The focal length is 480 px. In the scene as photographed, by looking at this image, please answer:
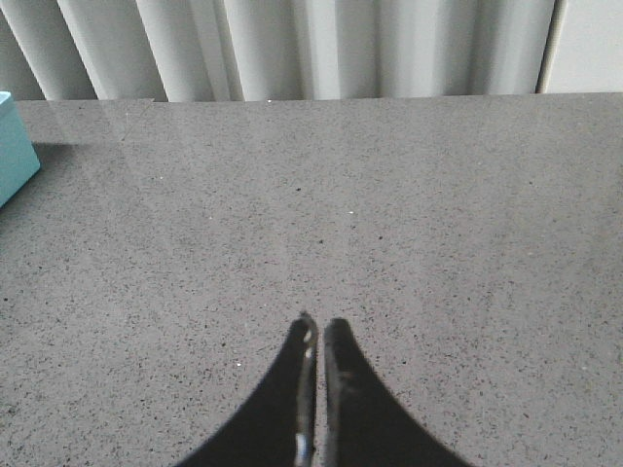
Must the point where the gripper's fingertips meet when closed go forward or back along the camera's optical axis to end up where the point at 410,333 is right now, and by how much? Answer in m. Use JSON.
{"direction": "forward", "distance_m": 0.272}

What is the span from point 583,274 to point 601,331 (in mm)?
58

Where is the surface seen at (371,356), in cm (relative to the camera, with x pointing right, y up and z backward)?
(4.4, -10.5, -37.7)

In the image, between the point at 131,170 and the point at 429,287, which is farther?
the point at 131,170

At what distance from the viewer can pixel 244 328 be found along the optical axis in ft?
1.34

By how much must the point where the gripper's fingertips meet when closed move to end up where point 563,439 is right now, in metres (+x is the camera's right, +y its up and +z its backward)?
(0.163, -0.111, -0.200)

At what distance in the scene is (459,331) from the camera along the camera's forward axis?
38.6 cm

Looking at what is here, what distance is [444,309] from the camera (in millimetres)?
402

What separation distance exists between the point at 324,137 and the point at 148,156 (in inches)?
9.11

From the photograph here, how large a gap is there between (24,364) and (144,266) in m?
0.13

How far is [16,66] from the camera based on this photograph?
752 millimetres

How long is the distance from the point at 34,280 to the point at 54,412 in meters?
0.16

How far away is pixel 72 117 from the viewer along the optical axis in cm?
72.5

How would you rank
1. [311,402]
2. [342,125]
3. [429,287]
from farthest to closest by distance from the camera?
[342,125] > [429,287] > [311,402]

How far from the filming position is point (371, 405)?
3.01 inches

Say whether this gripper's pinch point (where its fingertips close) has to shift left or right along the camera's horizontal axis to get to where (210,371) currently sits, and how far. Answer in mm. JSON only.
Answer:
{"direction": "left", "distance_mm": 84}

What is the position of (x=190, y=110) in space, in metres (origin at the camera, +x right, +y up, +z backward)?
(-0.185, 0.166, -0.707)

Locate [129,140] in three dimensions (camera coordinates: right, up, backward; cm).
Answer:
(-25.5, 11.3, -65.9)

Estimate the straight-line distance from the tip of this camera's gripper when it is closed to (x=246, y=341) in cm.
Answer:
29.5

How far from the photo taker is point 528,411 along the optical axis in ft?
1.09

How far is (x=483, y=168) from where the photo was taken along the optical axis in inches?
21.10

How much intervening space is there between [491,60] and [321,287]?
41.2cm

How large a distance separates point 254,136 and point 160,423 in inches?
15.31

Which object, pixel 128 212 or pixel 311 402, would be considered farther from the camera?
pixel 128 212

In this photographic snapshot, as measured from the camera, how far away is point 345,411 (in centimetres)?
7.5

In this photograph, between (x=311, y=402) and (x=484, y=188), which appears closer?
(x=311, y=402)

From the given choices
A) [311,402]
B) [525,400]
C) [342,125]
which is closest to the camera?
[311,402]
